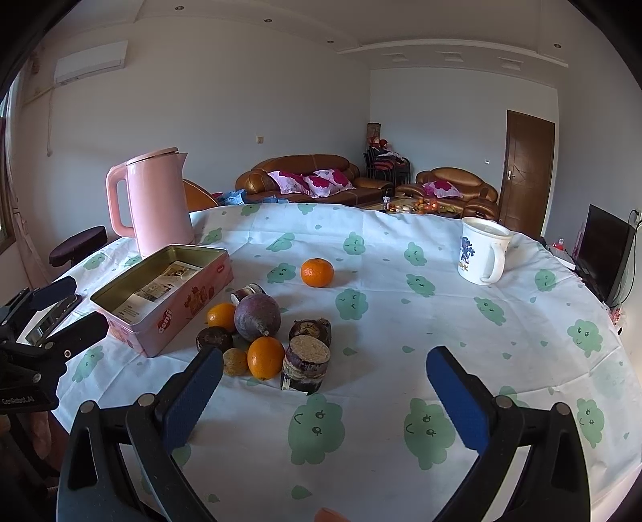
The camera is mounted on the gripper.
* **larger camera distance the spot at (194, 203) or the spot at (365, 87):** The spot at (365, 87)
* **far object the spot at (211, 103) vs the spot at (445, 113):** The spot at (445, 113)
* **viewer distance to the spot at (494, 157):** 2.95 m
* **the spot at (253, 126) distance to camera:** 2.53 m
